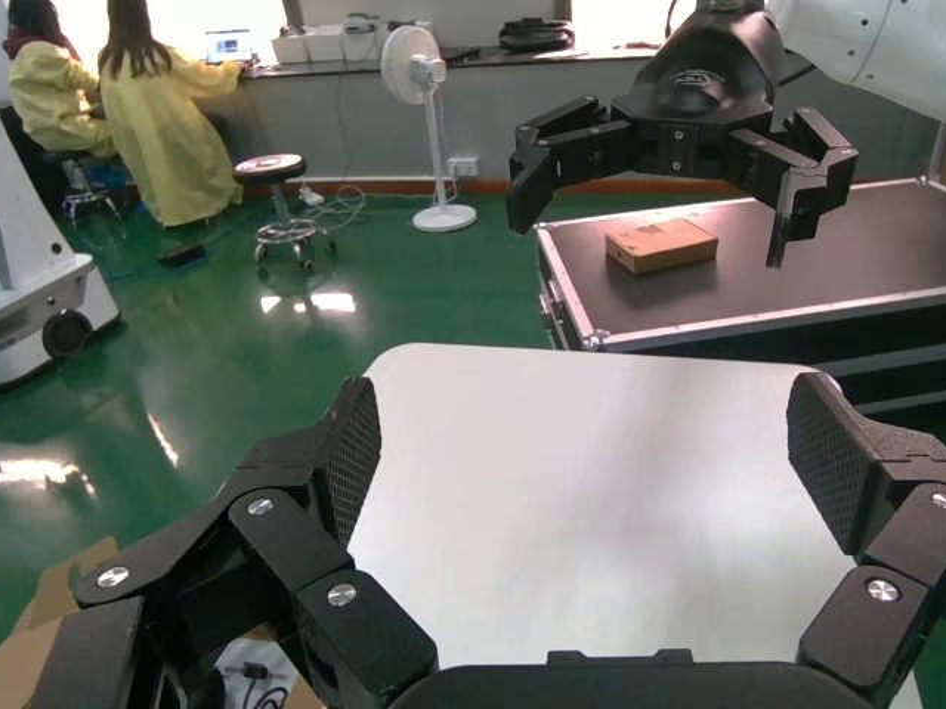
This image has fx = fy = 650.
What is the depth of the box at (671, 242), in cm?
171.1
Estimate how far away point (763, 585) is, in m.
0.545
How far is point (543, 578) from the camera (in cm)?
55.8
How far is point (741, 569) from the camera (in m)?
0.560
